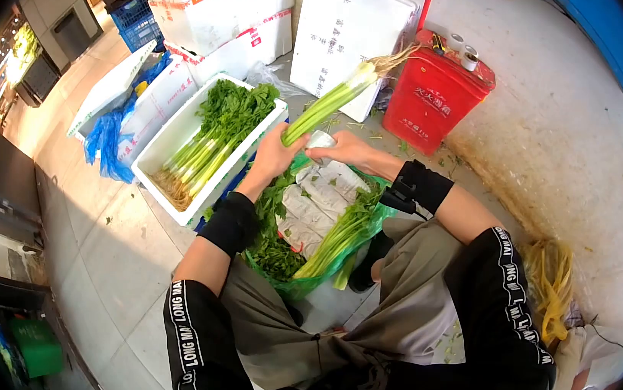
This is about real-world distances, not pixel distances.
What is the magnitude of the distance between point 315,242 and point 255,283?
1.181ft

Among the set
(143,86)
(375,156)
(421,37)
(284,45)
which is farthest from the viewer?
(284,45)

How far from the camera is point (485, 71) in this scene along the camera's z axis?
0.540 m

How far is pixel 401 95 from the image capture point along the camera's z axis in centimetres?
82.3

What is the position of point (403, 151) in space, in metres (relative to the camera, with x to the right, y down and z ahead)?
(0.426, -0.203, 1.012)

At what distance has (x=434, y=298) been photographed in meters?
0.343

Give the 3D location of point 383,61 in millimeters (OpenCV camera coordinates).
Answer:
(141, -264, 391)

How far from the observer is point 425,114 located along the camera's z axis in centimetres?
82.6

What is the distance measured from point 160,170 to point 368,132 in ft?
3.287

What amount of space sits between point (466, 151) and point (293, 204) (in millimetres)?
866

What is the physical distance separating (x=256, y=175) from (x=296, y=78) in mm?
904

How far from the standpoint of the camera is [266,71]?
3.443 feet

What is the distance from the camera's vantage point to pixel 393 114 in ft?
3.091

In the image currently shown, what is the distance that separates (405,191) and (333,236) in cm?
41.4

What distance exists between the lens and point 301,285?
692 millimetres

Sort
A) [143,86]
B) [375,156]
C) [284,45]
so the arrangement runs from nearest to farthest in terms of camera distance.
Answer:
[375,156] < [143,86] < [284,45]

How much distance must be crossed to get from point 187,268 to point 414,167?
0.378 metres

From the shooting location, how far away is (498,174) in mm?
865

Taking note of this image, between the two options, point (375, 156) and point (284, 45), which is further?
point (284, 45)

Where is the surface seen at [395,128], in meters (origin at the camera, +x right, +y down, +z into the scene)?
(0.382, -0.304, 0.993)

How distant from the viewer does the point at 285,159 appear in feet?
1.356

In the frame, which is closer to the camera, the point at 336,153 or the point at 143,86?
the point at 336,153
